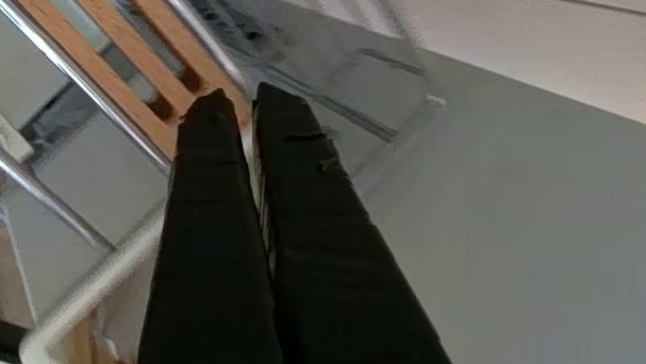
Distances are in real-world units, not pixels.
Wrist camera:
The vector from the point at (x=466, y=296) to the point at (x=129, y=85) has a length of 16.4 cm.
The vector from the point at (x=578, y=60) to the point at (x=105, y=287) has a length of 34.0 cm.
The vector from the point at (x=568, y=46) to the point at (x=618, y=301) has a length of 23.9 cm.
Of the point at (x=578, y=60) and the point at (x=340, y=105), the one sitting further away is the point at (x=578, y=60).
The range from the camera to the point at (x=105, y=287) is 29.8 cm.
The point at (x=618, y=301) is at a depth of 27.9 cm.
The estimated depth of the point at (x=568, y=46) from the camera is 47.3 cm.
